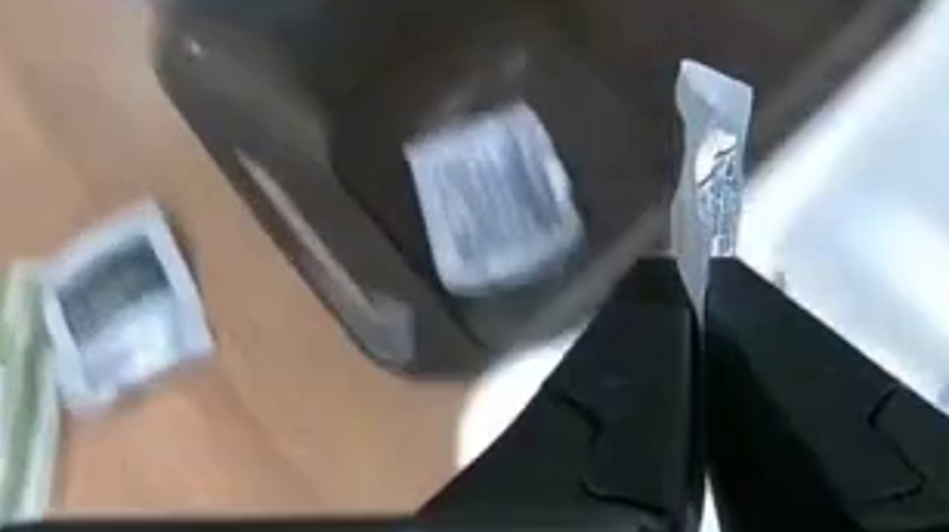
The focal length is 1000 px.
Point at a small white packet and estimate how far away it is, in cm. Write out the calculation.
Location: (125, 298)
Edge pixels: (52, 340), (187, 272)
Span in pixels = √((187 − 52)² + (340 − 272)²) = 151 px
Physical span ≈ 4.9 cm
Distance = focal length × physical span ÷ span in pixels = 1000 × 4.9 ÷ 151 = 32.5 cm
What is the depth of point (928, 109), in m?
0.283
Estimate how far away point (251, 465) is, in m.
0.295
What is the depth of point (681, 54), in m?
0.317
